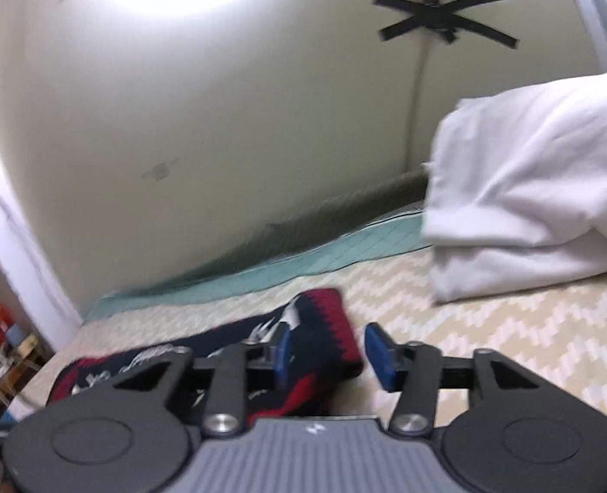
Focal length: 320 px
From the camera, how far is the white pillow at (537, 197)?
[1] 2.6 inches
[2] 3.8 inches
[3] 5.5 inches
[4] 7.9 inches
4
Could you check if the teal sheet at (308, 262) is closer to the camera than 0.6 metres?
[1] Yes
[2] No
1
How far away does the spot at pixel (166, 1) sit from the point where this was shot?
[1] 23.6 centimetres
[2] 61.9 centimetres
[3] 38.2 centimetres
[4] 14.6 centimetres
3
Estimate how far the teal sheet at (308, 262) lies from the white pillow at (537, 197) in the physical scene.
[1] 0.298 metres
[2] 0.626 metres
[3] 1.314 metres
1
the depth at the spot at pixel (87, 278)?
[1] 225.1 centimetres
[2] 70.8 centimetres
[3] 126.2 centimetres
2
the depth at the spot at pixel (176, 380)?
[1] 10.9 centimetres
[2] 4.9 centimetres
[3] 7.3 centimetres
3
